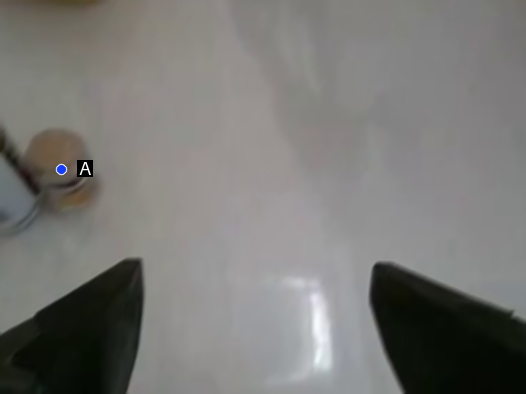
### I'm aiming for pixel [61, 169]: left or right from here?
left

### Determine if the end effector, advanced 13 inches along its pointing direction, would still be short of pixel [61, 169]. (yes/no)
no

